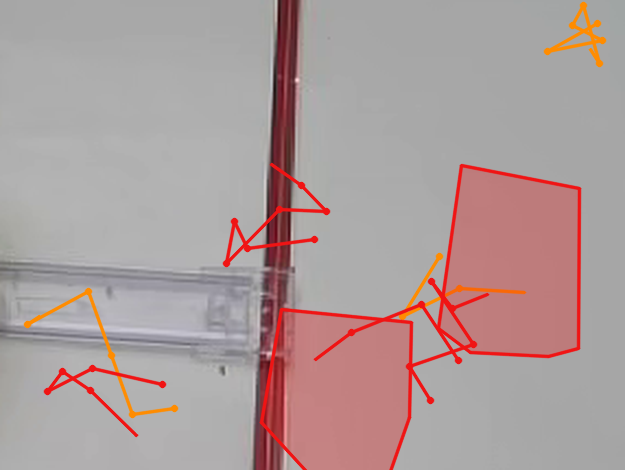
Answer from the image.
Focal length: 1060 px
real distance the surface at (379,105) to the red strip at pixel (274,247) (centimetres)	9.3
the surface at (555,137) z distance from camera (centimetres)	47.2
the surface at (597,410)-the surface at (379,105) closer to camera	surface at (597,410)
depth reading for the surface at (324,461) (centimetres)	36.6
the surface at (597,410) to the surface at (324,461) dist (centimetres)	10.0
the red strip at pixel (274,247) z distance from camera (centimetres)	42.1
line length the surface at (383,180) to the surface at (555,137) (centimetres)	7.9
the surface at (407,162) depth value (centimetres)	45.6
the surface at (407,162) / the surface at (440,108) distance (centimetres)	3.7
